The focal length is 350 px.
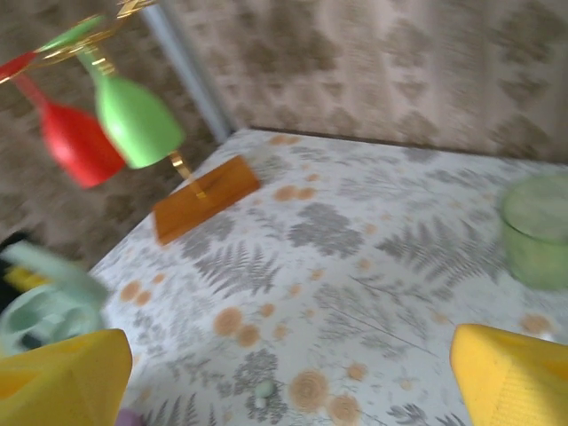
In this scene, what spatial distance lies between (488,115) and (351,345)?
0.35 metres

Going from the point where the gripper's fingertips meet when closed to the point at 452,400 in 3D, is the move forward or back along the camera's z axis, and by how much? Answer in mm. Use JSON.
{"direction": "forward", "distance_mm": 212}

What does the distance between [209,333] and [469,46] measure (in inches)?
19.21

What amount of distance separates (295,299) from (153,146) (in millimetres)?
272

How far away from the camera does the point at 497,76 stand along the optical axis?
0.42 meters

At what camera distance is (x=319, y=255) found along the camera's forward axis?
478 mm

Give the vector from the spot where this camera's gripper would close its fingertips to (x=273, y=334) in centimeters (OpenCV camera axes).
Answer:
(-1.7, 11.1, 32.5)

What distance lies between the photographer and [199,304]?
49.6 centimetres

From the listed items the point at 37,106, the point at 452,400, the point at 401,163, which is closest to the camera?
the point at 452,400

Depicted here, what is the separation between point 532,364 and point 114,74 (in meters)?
0.49

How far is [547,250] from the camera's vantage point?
28.6 centimetres

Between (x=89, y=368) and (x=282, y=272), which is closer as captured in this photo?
(x=89, y=368)

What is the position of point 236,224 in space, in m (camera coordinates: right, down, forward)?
(-0.086, 0.019, 0.593)

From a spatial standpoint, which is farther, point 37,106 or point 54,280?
point 37,106

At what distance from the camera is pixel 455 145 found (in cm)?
52.8

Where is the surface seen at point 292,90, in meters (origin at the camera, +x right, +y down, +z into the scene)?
(0.011, -0.236, 0.671)

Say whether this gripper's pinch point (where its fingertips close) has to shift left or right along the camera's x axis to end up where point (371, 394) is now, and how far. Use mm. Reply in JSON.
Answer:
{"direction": "right", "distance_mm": 81}

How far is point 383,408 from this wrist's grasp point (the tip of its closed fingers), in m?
0.28

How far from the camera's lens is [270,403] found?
0.36 m

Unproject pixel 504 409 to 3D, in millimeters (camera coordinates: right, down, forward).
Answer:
(47, 42, 73)

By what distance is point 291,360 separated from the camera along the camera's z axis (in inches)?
15.24

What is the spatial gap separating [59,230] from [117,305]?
0.24 m

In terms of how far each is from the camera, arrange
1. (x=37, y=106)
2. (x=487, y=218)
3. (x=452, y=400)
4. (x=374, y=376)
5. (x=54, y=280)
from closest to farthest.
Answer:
(x=54, y=280), (x=452, y=400), (x=374, y=376), (x=487, y=218), (x=37, y=106)

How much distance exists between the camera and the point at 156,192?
813mm

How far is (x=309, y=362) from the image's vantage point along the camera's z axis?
0.38m

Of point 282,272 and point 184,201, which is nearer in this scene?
point 282,272

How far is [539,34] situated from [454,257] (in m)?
0.26
